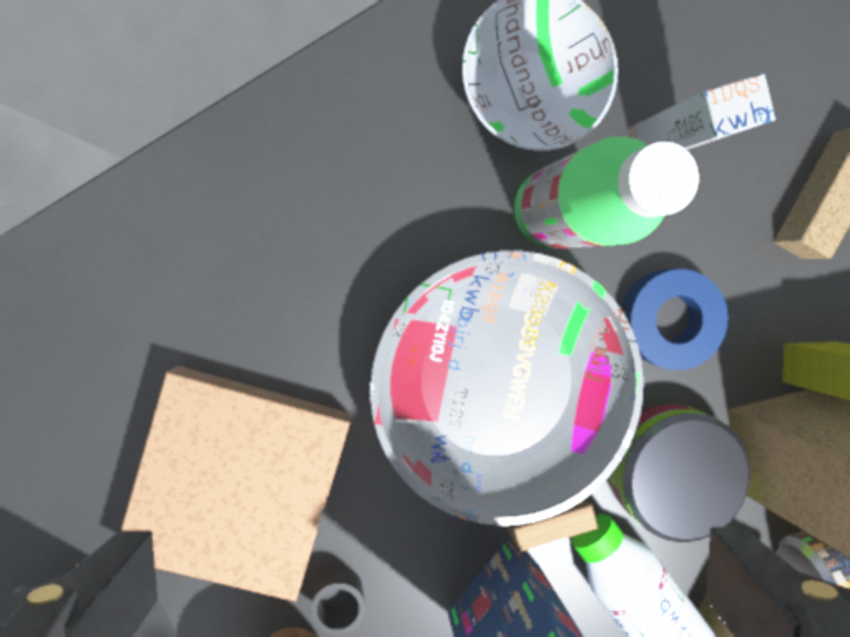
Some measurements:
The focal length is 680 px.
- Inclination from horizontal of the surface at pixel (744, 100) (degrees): 0°
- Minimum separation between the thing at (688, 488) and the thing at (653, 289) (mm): 26 millimetres
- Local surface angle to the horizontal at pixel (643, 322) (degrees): 0°
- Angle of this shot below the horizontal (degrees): 82°
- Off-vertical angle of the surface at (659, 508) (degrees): 90°
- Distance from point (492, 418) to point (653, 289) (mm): 133 millimetres
